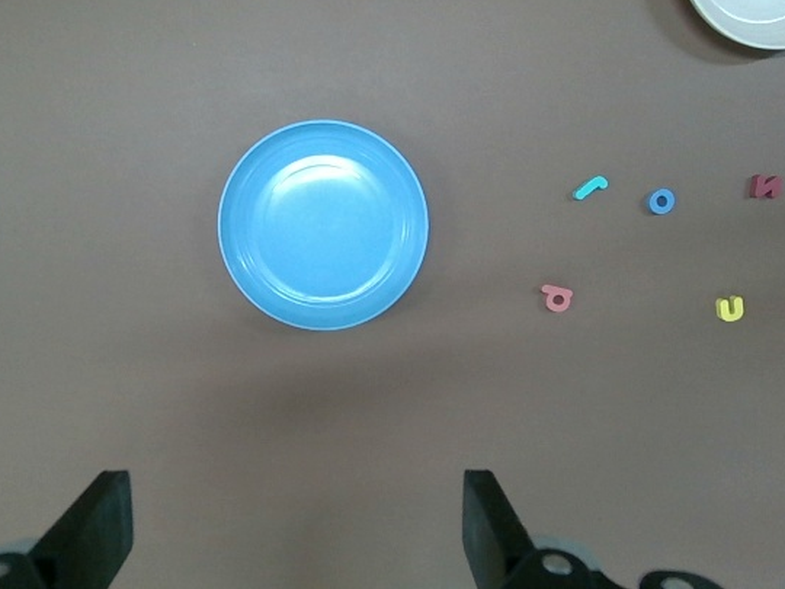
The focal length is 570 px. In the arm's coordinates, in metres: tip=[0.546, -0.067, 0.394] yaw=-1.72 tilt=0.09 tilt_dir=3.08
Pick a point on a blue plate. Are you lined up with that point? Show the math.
Blue plate: at (321, 204)
Going straight down, the gripper lands at: (320, 262)
Offset right in the picture ≈ 0.003 m
Offset up in the picture ≈ 0.057 m
Picture right, in the arm's axes = (cos(yaw), sin(yaw)) = (cos(-1.72), sin(-1.72)) = (-0.149, -0.989)
Picture up, in the arm's axes = (-sin(yaw), cos(yaw)) = (0.989, -0.149)
Move = offset right × picture right + offset up × picture up = 0.003 × (-0.149, -0.989) + 0.057 × (0.989, -0.149) = (0.056, -0.011) m
New position = tip + move = (0.546, -0.067) + (0.056, -0.011) = (0.602, -0.078) m
Distance to move = √(0.056² + (-0.011)²) = 0.057 m
Lined up (within 0.02 m)? 0.057 ≥ 0.02, so no
